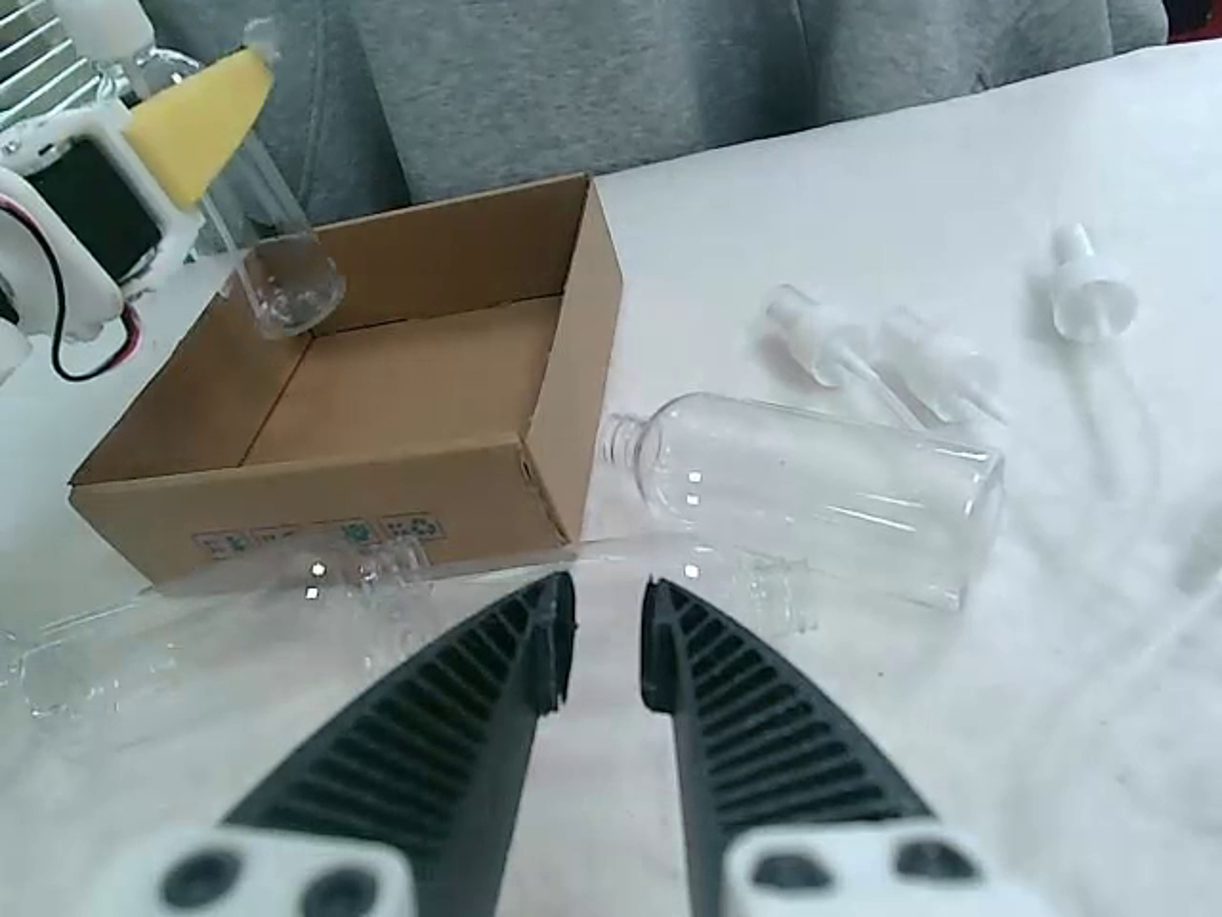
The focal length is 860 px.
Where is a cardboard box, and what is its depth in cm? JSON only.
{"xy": [434, 411], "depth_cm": 36.3}
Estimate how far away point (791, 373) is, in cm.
32.7
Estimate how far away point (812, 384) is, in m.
0.318
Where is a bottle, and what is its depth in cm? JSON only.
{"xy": [888, 507], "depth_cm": 24.5}
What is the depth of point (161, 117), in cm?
24.4
